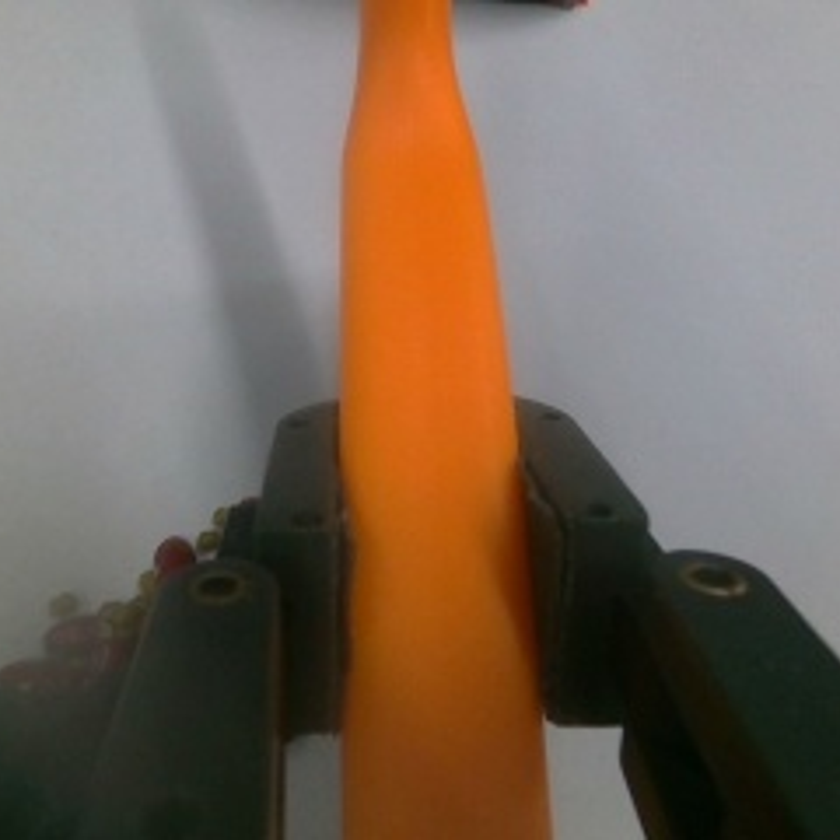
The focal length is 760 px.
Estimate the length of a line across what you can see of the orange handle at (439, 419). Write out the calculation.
True size ≈ 2.0 cm
Edges: (344, 421), (512, 419)
Apparent size = √((512 - 344)² + (421 - 419)²) = 168 px
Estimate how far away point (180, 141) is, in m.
0.195
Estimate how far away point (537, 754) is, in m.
0.077
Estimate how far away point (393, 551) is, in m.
0.084
